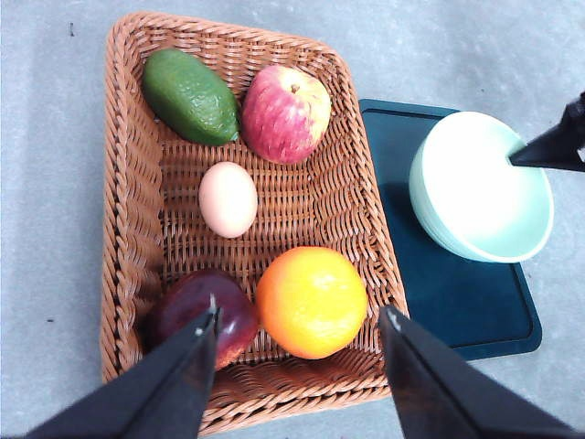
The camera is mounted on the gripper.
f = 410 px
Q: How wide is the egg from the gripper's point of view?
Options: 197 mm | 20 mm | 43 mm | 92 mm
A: 43 mm
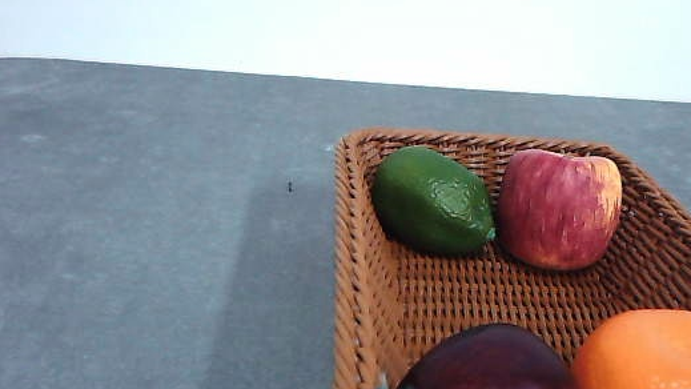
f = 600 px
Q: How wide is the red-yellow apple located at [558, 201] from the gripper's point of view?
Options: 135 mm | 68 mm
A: 68 mm
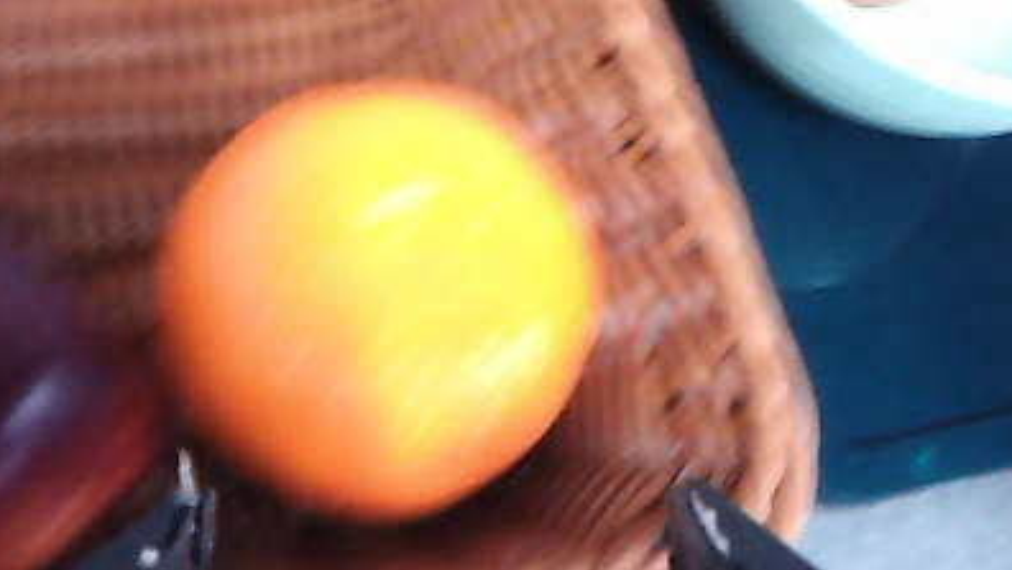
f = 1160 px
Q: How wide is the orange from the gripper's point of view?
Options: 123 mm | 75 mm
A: 75 mm
